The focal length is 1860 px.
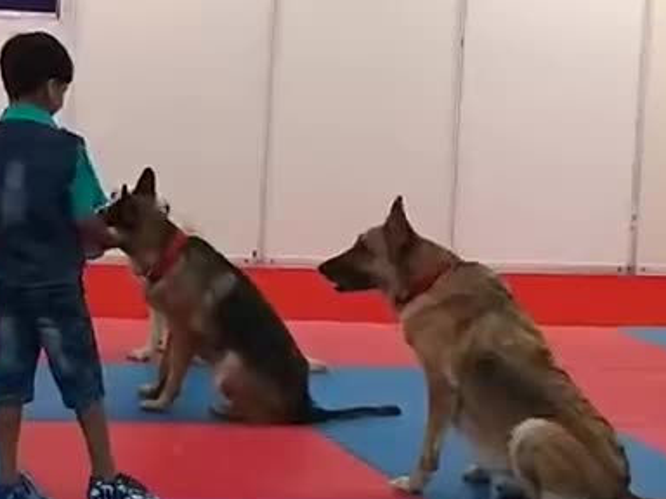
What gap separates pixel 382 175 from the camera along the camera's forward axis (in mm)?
13439

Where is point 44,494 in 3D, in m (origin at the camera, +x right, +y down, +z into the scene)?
(-1.02, 0.87, 6.57)

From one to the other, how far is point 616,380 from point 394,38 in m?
4.41

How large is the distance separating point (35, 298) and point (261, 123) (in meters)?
7.03

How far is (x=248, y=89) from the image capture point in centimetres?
1304

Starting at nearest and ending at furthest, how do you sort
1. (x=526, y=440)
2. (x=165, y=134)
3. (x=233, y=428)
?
1. (x=526, y=440)
2. (x=233, y=428)
3. (x=165, y=134)

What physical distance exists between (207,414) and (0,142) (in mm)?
2359

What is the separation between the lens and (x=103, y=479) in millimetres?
6378

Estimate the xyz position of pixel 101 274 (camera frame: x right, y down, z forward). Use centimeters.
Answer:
(-157, 17, 1258)

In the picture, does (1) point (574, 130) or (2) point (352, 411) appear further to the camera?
(1) point (574, 130)

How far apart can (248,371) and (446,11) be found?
6.13m

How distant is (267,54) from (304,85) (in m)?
0.35

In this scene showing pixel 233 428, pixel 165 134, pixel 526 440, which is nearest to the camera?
pixel 526 440

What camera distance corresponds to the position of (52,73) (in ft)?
20.1

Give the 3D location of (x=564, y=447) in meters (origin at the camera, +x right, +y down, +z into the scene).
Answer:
(0.79, 0.68, 6.49)

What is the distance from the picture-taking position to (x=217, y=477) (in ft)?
23.0

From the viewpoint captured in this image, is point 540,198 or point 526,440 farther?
point 540,198

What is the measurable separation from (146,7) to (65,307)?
681 centimetres

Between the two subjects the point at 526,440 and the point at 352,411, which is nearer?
the point at 526,440

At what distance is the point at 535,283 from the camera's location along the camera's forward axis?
43.6 feet

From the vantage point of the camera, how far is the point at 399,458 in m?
7.56

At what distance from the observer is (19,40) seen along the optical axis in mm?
6046

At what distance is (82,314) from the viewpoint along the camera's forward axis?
20.4 ft
